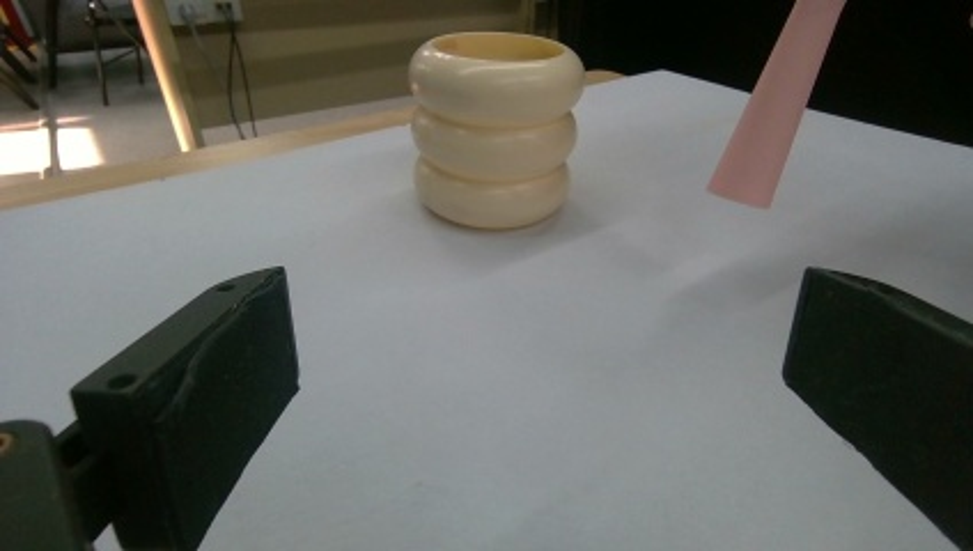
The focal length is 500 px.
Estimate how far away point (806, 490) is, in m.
0.173
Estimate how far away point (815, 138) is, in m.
0.455
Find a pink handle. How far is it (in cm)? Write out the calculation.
Position in the image: (749, 173)
Edge pixels: (755, 88), (804, 106)
Span in the image = sqrt((804 - 755)^2 + (106 - 88)^2) = 52 px
Physical span: about 2.3 cm
Depth = focal length * physical span / span in the image = 500 * 2.3 / 52 = 22.1 cm
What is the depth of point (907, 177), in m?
0.394
